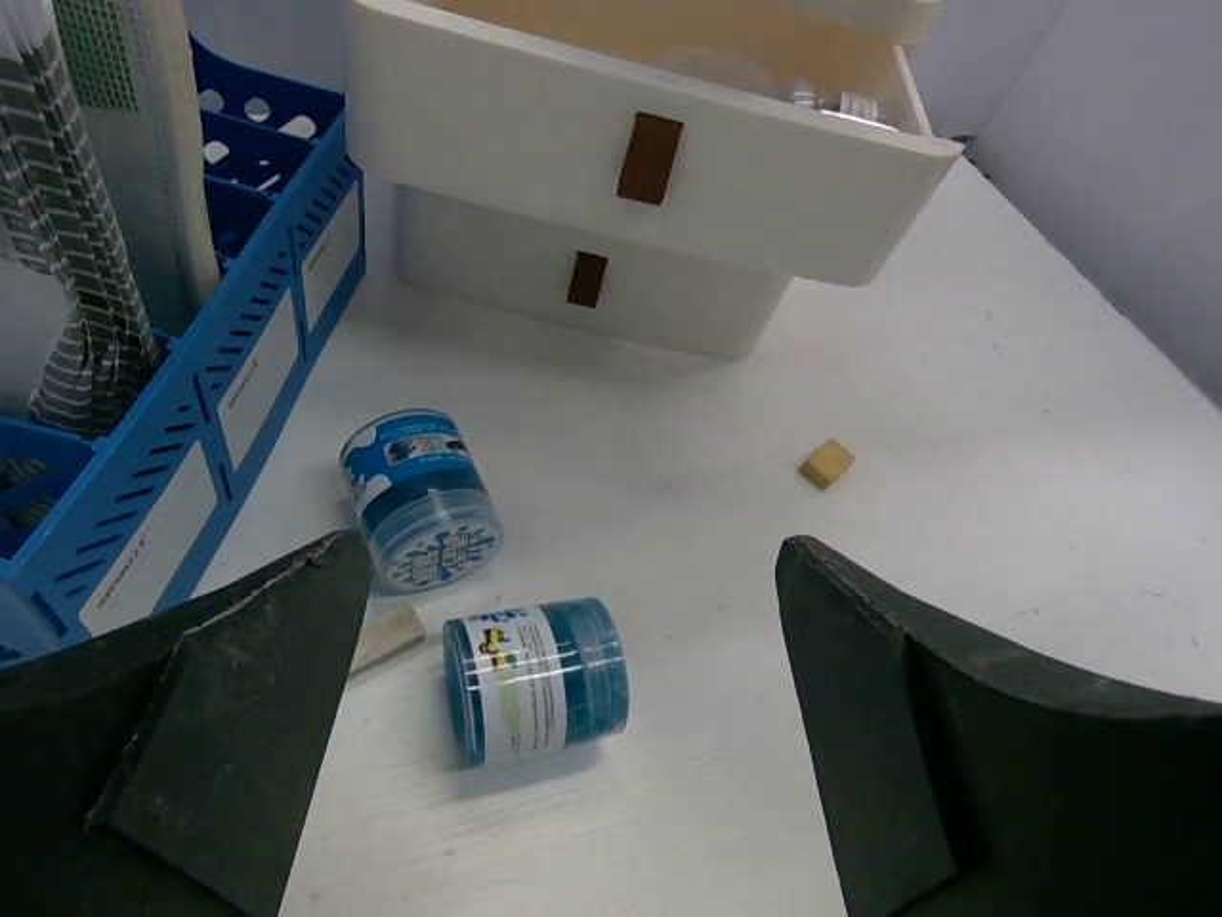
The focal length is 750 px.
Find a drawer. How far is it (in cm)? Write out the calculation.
Location: (516, 106)
Opposite edges: (350, 47), (944, 173)
Span in the image = √((944 - 350)² + (173 - 47)²) = 607 px
Actual span ≈ 25.4 cm
Distance = focal length · actual span / span in the image = 750 · 25.4 / 607 = 31.4 cm
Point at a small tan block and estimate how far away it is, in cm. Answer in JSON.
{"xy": [829, 459], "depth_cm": 49.3}
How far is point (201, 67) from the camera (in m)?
0.41
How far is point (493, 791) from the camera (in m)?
0.34
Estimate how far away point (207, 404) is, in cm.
32.1
